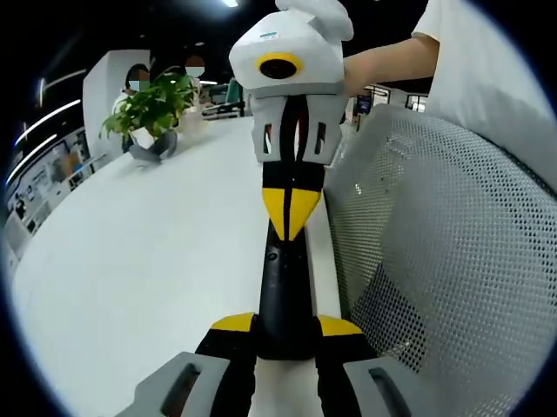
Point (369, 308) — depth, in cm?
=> 14.8 cm.
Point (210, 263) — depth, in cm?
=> 16.8 cm.
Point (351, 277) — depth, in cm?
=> 18.1 cm.
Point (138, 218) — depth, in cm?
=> 22.4 cm.
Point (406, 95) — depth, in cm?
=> 403.3 cm.
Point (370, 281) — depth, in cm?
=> 16.2 cm.
